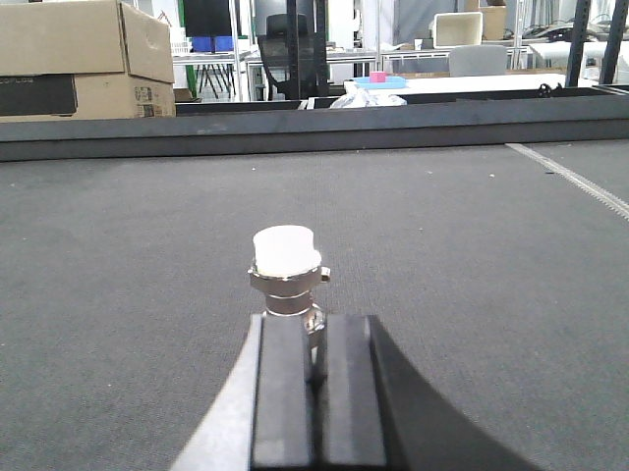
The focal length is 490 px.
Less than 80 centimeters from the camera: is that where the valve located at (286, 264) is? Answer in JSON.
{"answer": true}
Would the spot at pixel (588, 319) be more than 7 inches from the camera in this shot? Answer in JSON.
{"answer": true}
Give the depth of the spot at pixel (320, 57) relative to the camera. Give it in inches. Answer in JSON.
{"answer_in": 73.8}
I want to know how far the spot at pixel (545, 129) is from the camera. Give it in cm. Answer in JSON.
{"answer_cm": 94.0}
